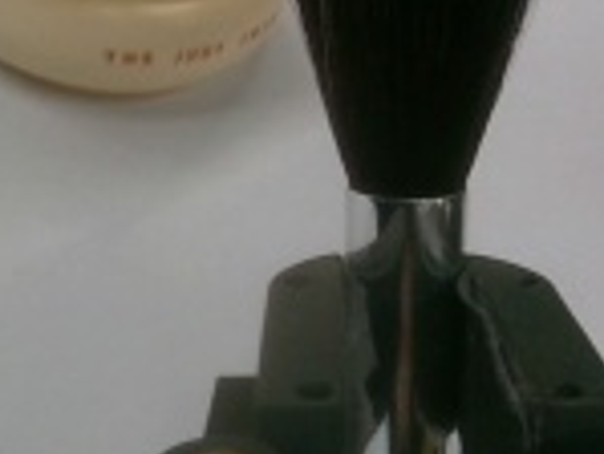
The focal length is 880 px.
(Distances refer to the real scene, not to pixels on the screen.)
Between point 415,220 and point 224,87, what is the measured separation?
17.3cm

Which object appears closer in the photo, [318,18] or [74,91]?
[318,18]

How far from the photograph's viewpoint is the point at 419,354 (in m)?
0.083

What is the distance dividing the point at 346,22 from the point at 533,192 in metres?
0.197

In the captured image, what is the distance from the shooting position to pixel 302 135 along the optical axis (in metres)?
0.243

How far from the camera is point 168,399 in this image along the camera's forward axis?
18.5 cm

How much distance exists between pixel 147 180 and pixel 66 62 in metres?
0.033

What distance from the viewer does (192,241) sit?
211mm

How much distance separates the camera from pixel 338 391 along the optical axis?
0.069 meters

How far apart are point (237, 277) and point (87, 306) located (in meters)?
0.036

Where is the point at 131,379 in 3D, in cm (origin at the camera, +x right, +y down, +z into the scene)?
(-3.6, 3.2, 18.5)

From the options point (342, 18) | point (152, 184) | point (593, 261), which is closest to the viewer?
point (342, 18)

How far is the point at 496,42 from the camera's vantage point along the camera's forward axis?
0.075 metres

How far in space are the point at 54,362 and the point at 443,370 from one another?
0.118 meters

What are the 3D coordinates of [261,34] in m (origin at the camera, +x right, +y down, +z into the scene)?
(-0.011, -0.051, 0.238)

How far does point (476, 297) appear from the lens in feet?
0.275

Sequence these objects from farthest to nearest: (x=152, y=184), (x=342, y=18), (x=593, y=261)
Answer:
(x=593, y=261) → (x=152, y=184) → (x=342, y=18)

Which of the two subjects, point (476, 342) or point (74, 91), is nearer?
point (476, 342)

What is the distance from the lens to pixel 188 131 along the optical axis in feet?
0.759

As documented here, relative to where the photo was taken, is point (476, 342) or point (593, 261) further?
point (593, 261)

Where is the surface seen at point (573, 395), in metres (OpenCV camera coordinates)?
(0.021, 0.013, 0.066)

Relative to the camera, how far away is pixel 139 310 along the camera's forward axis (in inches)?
7.70

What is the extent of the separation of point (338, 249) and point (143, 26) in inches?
2.82
